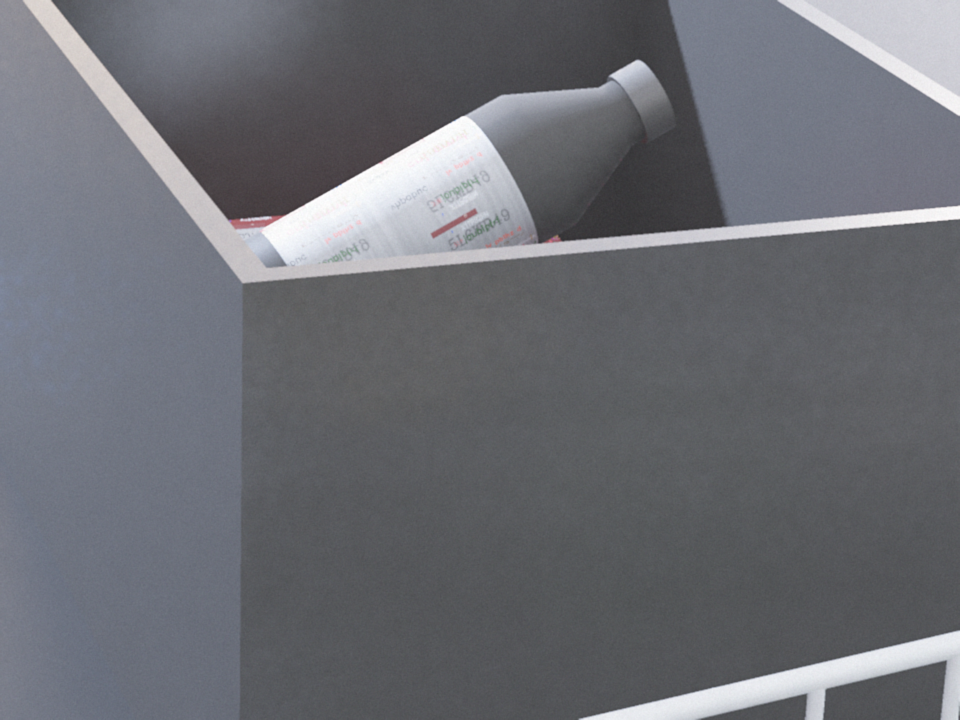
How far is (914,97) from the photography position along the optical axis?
1.120m

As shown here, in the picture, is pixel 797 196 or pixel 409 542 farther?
pixel 797 196

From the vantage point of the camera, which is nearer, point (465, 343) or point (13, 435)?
point (465, 343)

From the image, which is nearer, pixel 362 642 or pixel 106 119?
pixel 362 642

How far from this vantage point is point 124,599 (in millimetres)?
1112

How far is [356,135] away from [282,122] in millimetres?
34

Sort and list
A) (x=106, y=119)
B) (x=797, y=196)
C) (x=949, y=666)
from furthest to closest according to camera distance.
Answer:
(x=797, y=196)
(x=106, y=119)
(x=949, y=666)

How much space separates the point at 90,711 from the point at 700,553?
0.252 meters

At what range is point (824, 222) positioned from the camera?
3.207 feet

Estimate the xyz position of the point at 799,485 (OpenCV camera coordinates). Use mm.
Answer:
(104, 41, 1003)

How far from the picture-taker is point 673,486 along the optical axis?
987mm

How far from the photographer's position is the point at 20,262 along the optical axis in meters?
1.240

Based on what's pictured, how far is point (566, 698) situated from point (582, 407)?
103 mm

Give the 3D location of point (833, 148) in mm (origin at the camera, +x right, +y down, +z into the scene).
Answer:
(136, -82, 1187)

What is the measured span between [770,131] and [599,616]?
12.23 inches

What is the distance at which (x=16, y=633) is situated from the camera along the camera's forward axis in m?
1.171

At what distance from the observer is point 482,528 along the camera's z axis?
3.178 ft

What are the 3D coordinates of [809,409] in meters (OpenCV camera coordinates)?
(0.106, 0.016, 0.994)

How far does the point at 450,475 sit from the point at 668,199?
414mm

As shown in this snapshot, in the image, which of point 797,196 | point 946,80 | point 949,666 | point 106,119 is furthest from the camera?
point 946,80

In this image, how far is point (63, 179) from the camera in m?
1.143

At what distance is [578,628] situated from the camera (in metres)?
0.995

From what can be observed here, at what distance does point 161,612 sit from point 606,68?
409 mm
